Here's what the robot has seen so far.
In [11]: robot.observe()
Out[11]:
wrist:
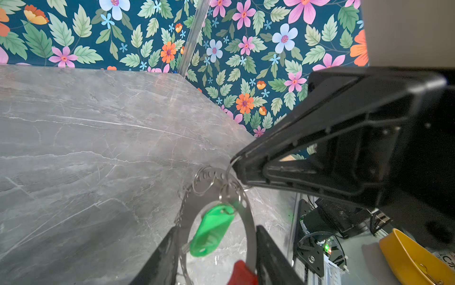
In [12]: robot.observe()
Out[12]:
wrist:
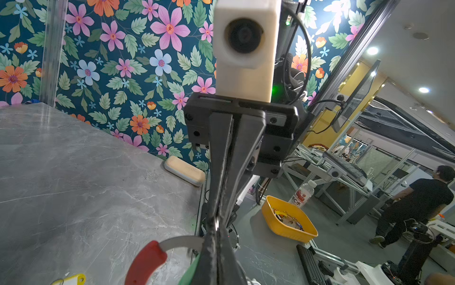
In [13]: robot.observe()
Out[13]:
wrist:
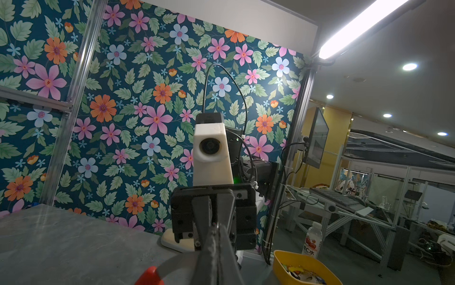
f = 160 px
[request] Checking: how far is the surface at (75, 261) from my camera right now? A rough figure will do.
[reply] 18 in
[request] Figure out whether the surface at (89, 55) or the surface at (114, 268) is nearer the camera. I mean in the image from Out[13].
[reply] the surface at (114, 268)
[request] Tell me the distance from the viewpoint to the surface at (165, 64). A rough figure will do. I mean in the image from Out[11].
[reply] 29 in
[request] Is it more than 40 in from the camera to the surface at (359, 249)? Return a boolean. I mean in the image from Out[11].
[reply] false
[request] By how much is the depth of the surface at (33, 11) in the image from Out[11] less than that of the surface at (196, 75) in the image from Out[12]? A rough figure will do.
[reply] 11 in
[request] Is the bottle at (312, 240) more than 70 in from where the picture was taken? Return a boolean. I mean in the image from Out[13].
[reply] false
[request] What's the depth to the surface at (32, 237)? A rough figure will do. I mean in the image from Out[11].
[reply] 8 in
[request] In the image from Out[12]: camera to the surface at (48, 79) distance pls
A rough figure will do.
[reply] 25 in
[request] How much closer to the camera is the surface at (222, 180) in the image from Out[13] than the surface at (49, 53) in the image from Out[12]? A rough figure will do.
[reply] 16 in
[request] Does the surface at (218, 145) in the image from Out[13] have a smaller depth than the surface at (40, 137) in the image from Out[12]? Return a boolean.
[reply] true
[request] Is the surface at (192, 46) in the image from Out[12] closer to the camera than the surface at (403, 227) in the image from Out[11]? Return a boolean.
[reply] false
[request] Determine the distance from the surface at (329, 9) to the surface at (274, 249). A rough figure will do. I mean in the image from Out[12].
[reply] 32 in
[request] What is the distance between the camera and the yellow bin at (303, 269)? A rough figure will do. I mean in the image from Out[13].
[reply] 27 in
